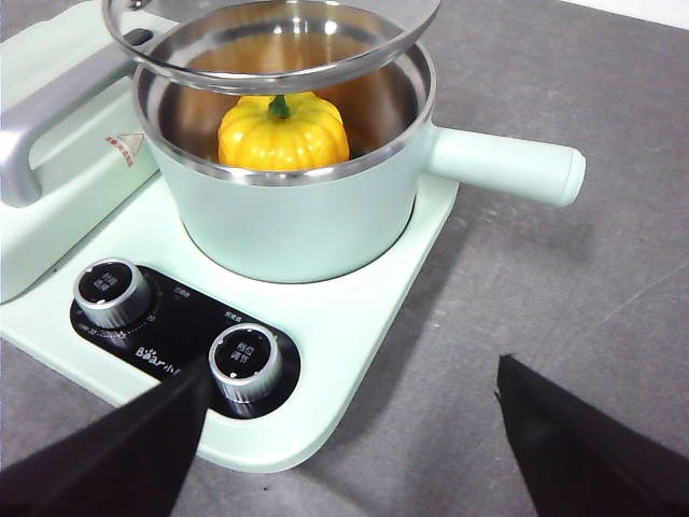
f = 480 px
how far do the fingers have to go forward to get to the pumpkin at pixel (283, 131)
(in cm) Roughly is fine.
19
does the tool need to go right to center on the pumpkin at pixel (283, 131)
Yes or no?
no
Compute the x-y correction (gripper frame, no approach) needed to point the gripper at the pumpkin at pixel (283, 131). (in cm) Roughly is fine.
left by 4, up by 4
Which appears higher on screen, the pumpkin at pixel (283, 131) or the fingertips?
the pumpkin at pixel (283, 131)
